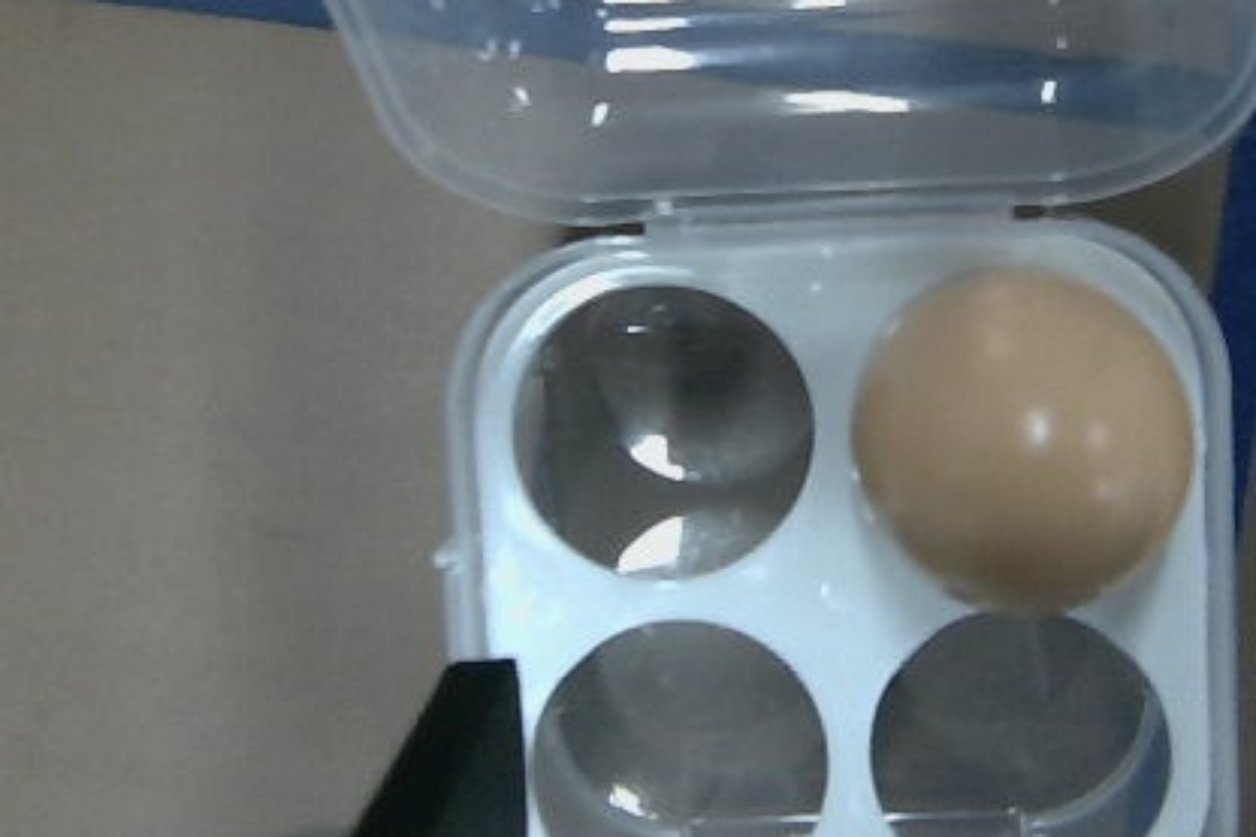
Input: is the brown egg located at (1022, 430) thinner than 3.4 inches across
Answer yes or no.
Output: Yes.
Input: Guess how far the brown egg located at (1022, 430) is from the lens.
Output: Approx. 6.3 inches.
